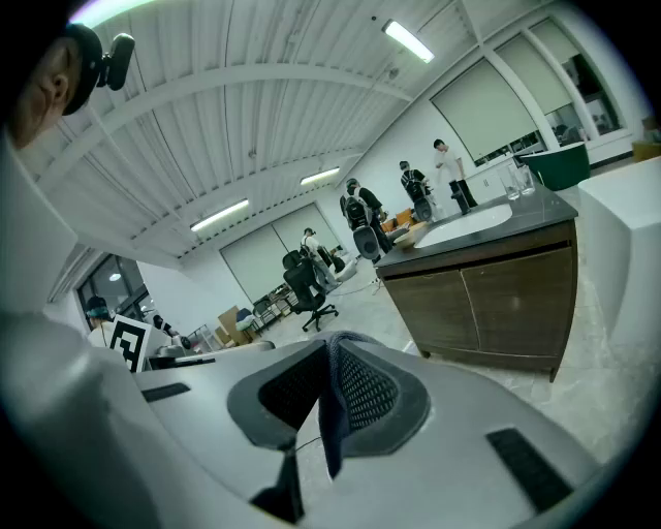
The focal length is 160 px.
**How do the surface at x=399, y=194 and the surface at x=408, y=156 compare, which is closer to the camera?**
The surface at x=408, y=156 is in front.

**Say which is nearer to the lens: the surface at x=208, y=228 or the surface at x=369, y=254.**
The surface at x=369, y=254.

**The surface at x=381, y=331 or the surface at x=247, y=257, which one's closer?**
The surface at x=381, y=331 sits closer.

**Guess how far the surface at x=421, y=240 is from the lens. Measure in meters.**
It's roughly 0.73 meters from the lens.

